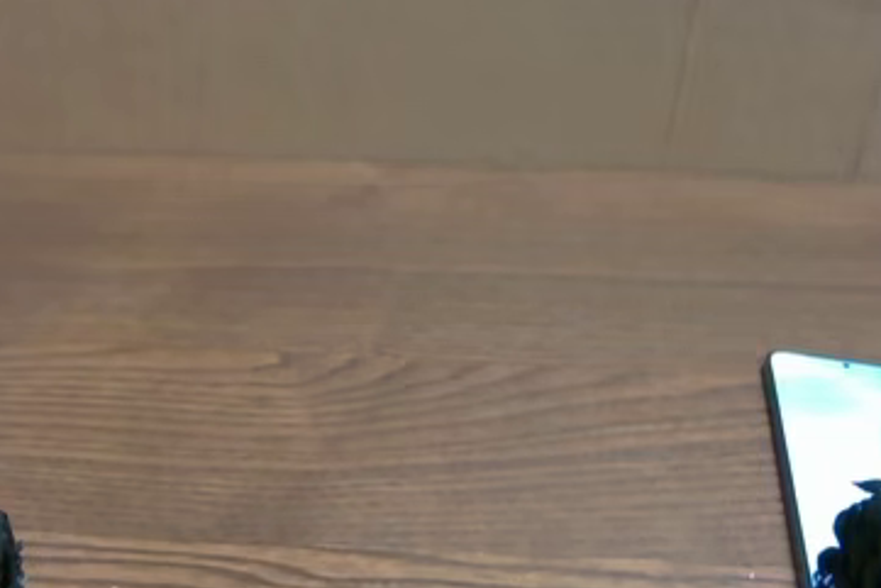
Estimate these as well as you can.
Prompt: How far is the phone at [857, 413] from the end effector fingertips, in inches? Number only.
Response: 13.2

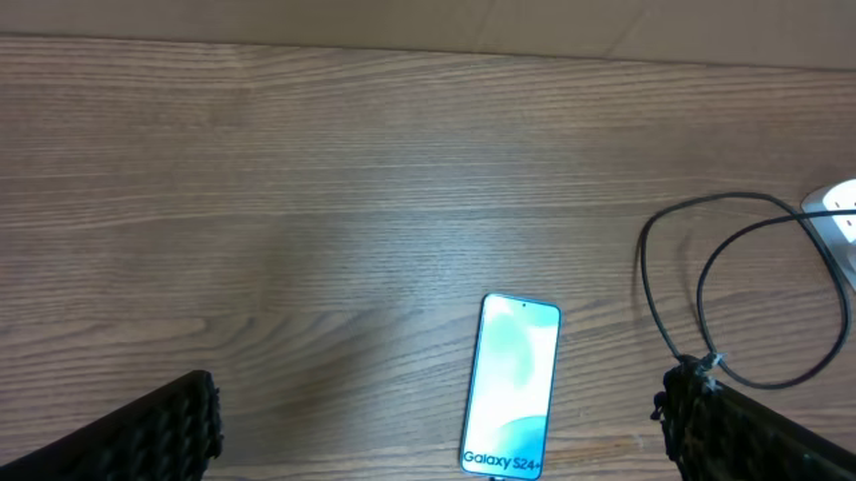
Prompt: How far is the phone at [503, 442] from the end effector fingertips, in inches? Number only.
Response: 13.0

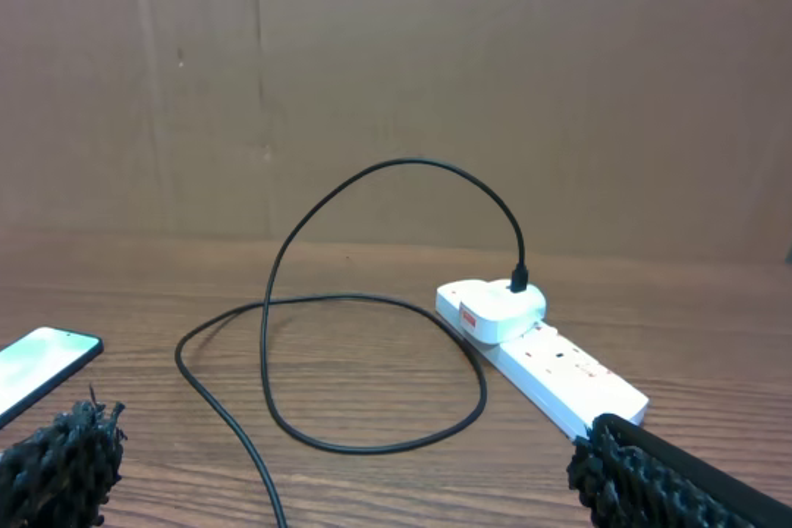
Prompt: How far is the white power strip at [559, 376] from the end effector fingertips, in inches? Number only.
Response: 12.0

